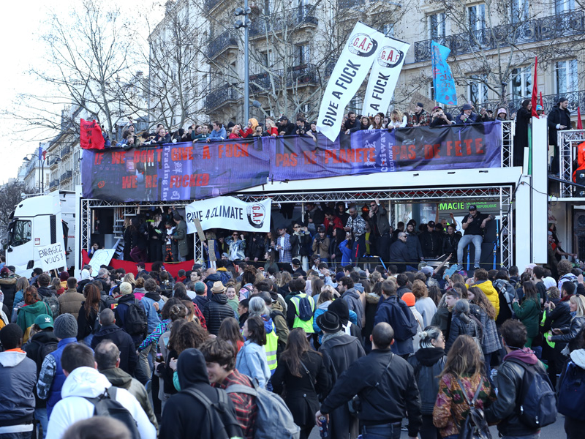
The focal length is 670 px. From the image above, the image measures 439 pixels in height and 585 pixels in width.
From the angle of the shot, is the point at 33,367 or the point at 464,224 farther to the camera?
the point at 464,224

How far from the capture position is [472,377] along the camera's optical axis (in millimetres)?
5052

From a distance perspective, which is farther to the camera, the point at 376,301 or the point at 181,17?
the point at 181,17

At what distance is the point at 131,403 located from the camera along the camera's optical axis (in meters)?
4.02

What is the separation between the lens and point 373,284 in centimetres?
1018

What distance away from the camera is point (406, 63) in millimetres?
31725

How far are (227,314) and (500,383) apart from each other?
4049 mm

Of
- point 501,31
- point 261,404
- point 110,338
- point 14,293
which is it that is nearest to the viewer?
point 261,404

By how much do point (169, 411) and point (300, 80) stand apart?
97.8 feet

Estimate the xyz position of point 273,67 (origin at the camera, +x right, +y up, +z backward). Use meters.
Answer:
(-0.94, 7.63, -33.62)

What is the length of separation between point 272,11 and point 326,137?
20878mm

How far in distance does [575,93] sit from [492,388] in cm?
2431

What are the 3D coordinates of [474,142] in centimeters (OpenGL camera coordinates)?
(410, 174, -1510)

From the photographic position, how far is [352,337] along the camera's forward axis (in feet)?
20.3

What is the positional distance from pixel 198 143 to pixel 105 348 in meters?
14.0

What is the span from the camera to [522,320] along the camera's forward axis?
9.14 metres

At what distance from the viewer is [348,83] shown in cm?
1595

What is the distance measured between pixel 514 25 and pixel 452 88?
12.3 metres

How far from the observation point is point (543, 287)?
32.4 ft

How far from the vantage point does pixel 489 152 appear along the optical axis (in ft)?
49.3

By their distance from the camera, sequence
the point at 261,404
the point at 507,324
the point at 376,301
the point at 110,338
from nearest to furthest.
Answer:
the point at 261,404, the point at 507,324, the point at 110,338, the point at 376,301

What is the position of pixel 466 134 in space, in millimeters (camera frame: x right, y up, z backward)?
(3941, 1917, -15176)

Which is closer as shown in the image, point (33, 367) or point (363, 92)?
point (33, 367)
